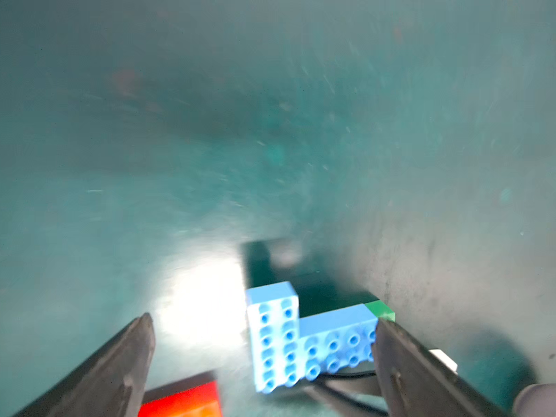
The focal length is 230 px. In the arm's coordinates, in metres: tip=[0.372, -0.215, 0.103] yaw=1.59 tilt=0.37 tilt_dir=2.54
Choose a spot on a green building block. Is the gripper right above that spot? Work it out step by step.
Green building block: at (382, 310)
Spot straight below the gripper: (240, 251)
Error right in the image: about 0.119 m
Error up in the image: about -0.054 m
Image right, in the arm's axes = (cos(yaw), sin(yaw)) = (cos(1.59), sin(1.59)) = (-0.019, 1.000)
Image up, in the arm's axes = (-sin(yaw), cos(yaw)) = (-1.000, -0.019)
Move = error right * image right + error up * image up = 0.119 * (-0.019, 1.000) + (-0.054) * (-1.000, -0.019) = (0.052, 0.120) m
Target = tip + move = (0.372, -0.215) + (0.052, 0.120) = (0.424, -0.095) m
Distance to move = sqrt(0.052^2 + 0.120^2) = 0.131 m
Lined up (within 0.02 m)? 0.131 >= 0.02, so no
